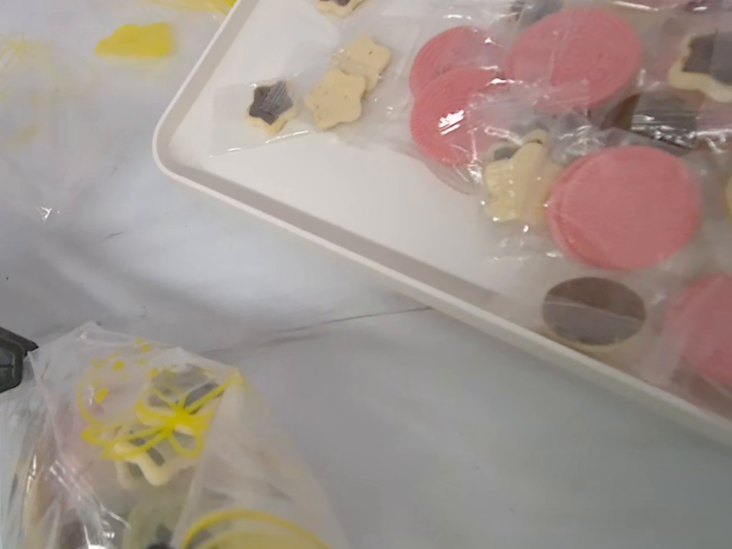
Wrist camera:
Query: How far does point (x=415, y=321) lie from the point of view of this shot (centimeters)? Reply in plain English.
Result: In this image, the depth of point (x=415, y=321) is roughly 27.6cm.
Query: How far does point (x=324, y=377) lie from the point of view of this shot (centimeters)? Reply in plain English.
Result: In this image, the depth of point (x=324, y=377) is roughly 26.9cm.
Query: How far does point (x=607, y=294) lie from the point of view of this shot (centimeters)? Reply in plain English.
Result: In this image, the depth of point (x=607, y=294) is roughly 25.4cm.
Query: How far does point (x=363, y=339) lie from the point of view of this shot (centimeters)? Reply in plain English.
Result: In this image, the depth of point (x=363, y=339) is roughly 27.4cm.
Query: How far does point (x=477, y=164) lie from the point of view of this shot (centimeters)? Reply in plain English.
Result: In this image, the depth of point (x=477, y=164) is roughly 28.0cm.
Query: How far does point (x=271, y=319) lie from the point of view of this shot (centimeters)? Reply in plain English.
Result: In this image, the depth of point (x=271, y=319) is roughly 28.3cm.
